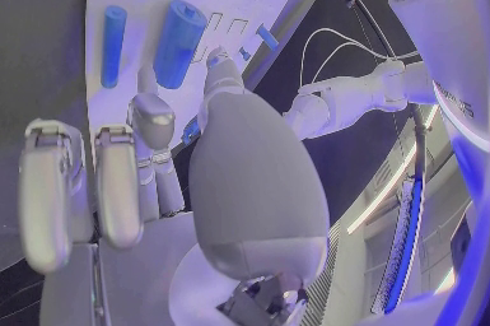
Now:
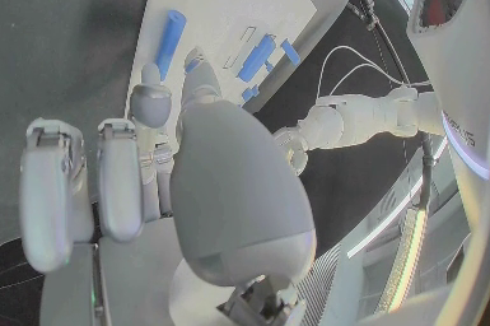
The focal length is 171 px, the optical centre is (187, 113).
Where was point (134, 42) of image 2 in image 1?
[80, 45]
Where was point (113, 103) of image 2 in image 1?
[72, 114]
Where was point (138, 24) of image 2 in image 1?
[80, 25]
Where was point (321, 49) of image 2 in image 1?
[301, 33]
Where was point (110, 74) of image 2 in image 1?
[60, 83]
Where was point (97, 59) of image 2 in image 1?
[43, 69]
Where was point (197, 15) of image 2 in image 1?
[148, 6]
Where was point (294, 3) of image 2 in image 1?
out of view
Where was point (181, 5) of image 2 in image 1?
out of view
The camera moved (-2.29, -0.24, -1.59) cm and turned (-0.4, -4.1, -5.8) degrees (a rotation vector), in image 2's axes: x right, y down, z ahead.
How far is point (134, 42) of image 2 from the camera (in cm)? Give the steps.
Match in image 1: (80, 45)
Lens distortion: too large to triangulate
Depth ~ 12.5 cm
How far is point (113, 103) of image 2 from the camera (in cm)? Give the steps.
Match in image 1: (72, 114)
Lens distortion: too large to triangulate
Depth ~ 16.1 cm
